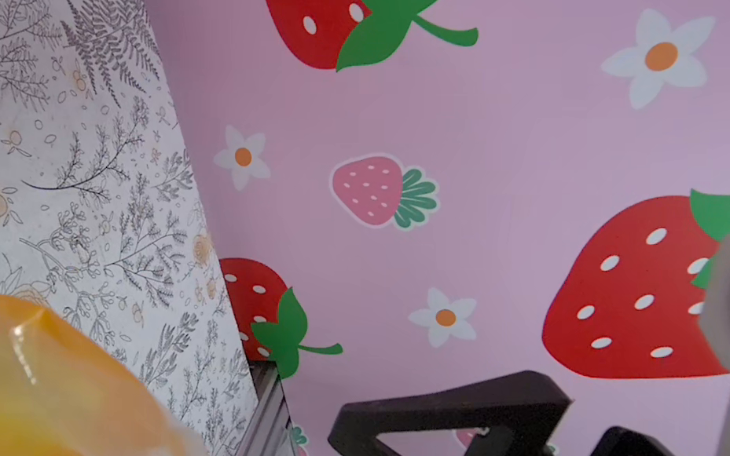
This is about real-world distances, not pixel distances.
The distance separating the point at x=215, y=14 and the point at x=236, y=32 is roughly 2.5 centimetres.
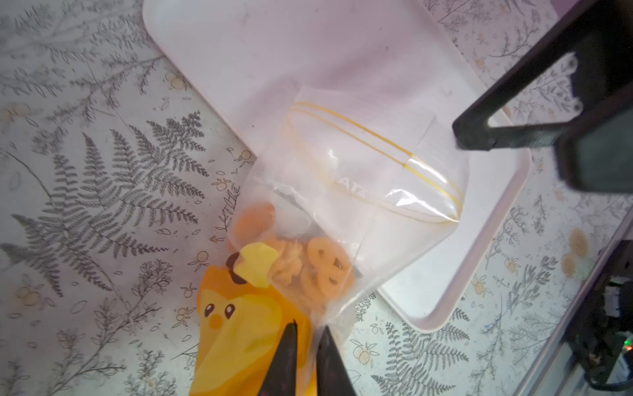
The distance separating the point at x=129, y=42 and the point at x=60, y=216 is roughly 13.8 centimetres.
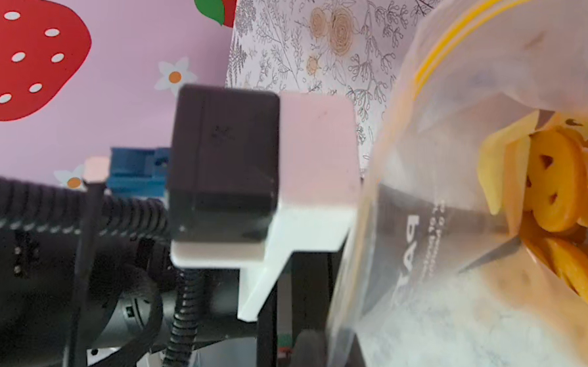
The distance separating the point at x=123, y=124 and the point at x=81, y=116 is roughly 5.9 centimetres.
